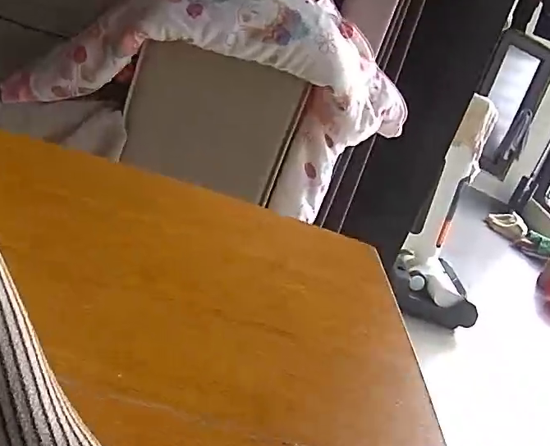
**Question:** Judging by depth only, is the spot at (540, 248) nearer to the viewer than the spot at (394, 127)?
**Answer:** Nope.

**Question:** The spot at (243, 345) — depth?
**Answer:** Somewhere near 11.2 in.

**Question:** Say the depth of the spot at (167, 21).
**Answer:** Roughly 30.1 in.

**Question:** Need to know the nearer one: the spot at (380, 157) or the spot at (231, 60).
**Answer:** That's the spot at (231, 60).

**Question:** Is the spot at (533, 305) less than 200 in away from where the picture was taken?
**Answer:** Yep.

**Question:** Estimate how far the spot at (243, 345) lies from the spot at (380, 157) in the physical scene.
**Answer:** Roughly 44.2 in.

